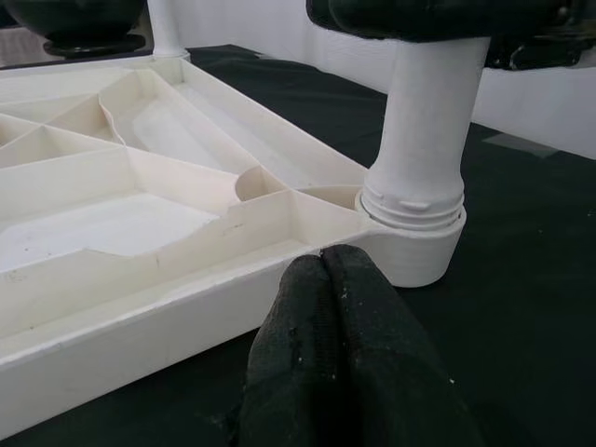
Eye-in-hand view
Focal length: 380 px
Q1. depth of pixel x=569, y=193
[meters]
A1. 0.30 m.

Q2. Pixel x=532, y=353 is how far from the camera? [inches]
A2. 7 in.

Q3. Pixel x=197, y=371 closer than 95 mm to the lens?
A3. No.

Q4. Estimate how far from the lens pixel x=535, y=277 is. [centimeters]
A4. 21 cm.

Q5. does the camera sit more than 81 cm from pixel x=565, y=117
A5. No.

